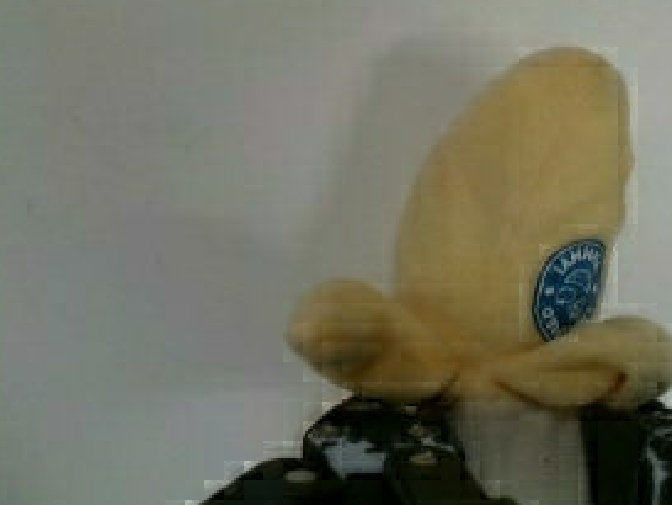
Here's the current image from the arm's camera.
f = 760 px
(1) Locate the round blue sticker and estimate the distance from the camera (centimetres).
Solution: x=567, y=289, 15.2 centimeters
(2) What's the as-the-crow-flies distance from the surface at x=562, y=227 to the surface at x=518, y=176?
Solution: ~1.4 centimeters
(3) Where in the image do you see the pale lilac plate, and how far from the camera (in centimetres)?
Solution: no pale lilac plate in view
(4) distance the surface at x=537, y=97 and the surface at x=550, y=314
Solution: ~4.4 centimeters
